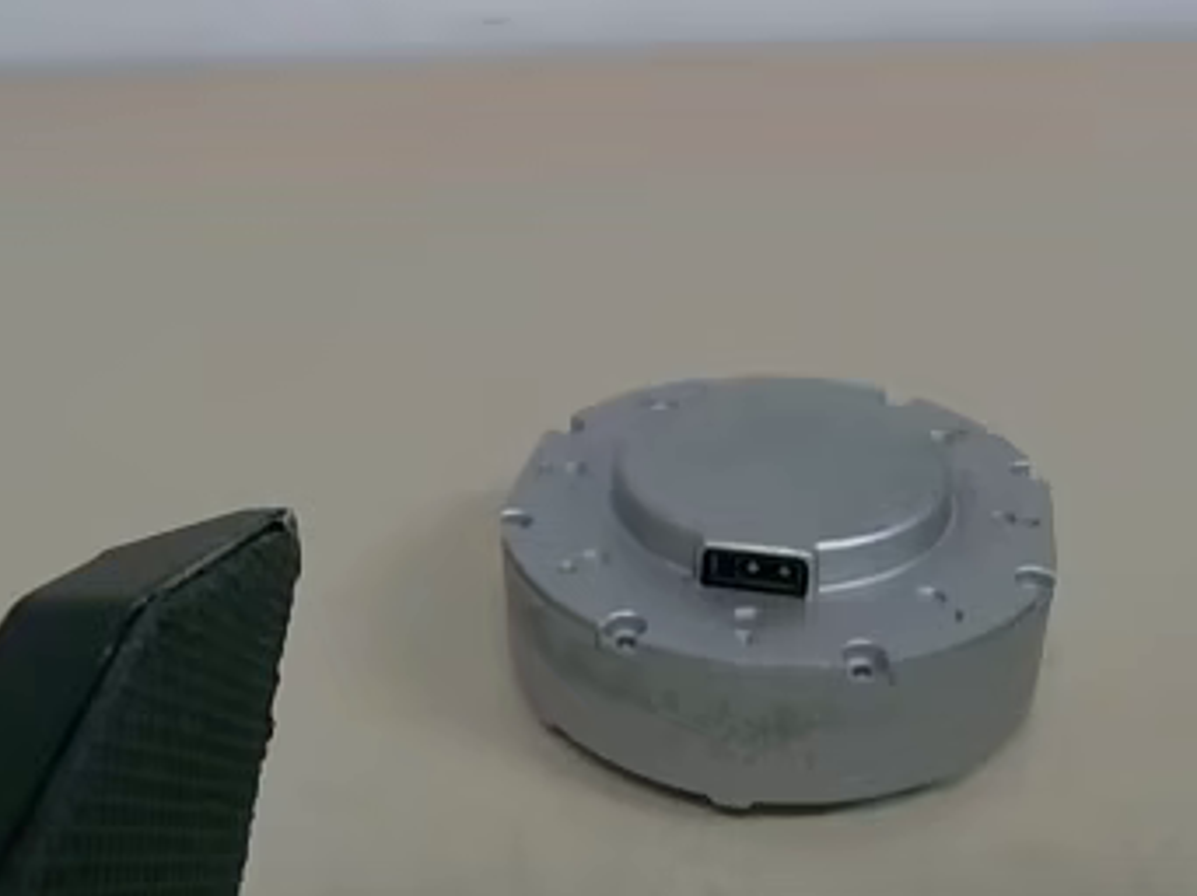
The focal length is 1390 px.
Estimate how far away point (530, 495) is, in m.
0.231
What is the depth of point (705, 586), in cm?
20.9
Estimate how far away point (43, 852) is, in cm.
6.1
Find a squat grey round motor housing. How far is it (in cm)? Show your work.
Location: (778, 582)
Edges: (509, 593), (1051, 593)
Apparent size = 1051 − 509 = 542 px
Real size ≈ 8.3 cm
Distance from the camera = focal length × real size / apparent size = 1390 × 8.3 / 542 = 21.3 cm
